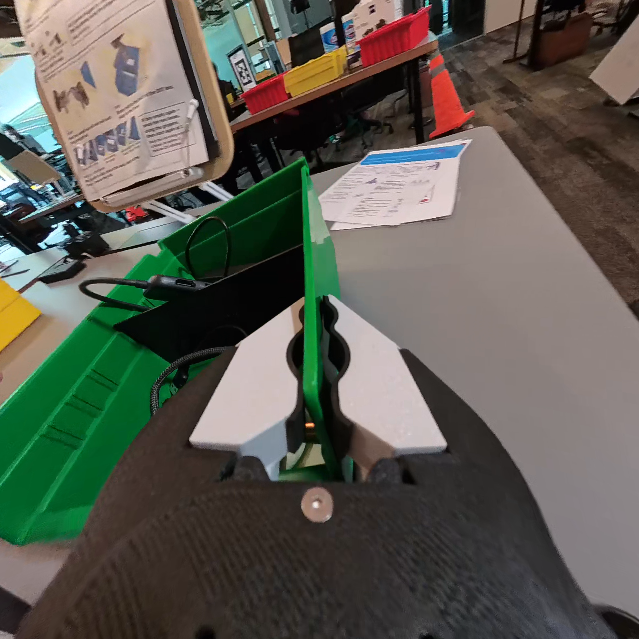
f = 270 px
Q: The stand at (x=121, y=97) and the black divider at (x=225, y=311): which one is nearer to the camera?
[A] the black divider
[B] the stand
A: [A] the black divider
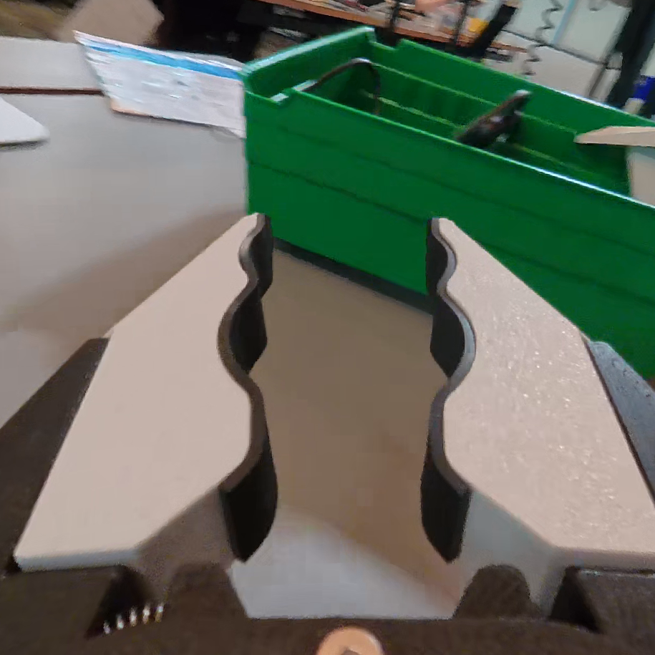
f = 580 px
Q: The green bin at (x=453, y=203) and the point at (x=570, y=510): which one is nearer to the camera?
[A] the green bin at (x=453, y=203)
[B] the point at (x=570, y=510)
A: [B] the point at (x=570, y=510)
